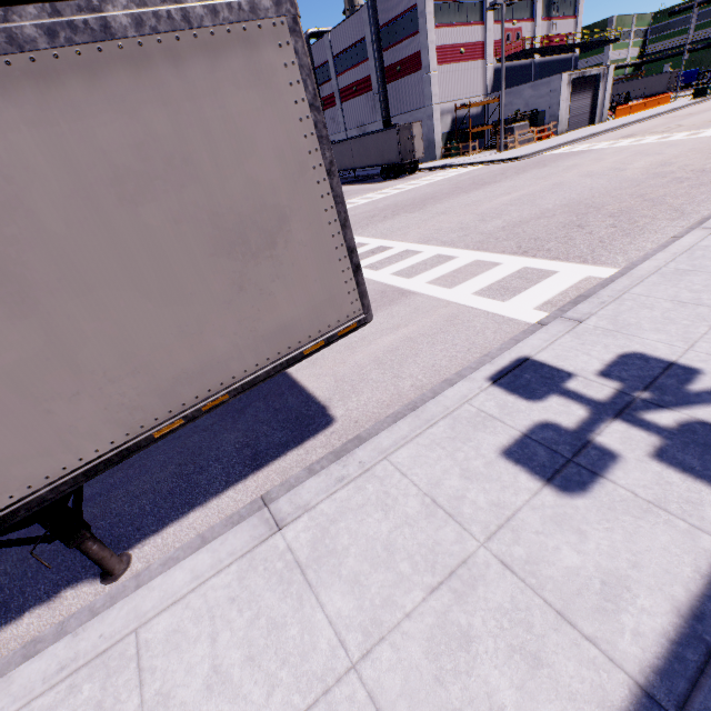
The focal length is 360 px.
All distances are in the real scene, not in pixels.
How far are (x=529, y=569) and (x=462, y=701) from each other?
3.13 feet

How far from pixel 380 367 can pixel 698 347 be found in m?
4.07

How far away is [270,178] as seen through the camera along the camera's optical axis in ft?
9.65

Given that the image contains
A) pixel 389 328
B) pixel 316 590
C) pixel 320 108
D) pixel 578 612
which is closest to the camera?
pixel 578 612

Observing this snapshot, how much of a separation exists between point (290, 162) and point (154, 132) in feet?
3.28

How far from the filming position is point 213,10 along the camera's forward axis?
2.39 meters

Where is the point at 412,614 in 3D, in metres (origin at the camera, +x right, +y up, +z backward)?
(0.40, -1.83, -2.51)

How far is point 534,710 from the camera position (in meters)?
2.00

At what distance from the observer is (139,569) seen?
353cm

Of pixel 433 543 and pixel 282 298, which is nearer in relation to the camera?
pixel 433 543

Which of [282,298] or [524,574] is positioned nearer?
[524,574]

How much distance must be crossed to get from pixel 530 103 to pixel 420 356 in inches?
1631

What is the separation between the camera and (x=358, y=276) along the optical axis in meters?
3.73

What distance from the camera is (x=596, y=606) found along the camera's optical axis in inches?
92.5

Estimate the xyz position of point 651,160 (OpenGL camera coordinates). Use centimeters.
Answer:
(1359, 895, -1631)

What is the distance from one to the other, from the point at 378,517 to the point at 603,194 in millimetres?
14629

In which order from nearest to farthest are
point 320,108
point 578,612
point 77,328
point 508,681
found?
point 508,681
point 578,612
point 77,328
point 320,108

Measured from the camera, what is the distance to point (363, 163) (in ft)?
115

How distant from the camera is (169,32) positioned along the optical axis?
2312 mm

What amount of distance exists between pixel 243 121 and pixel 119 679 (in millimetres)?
4161

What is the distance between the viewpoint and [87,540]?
325cm

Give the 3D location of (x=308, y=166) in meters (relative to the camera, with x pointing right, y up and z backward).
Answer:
(-0.41, 1.64, -3.08)

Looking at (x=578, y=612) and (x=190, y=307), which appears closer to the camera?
(x=578, y=612)
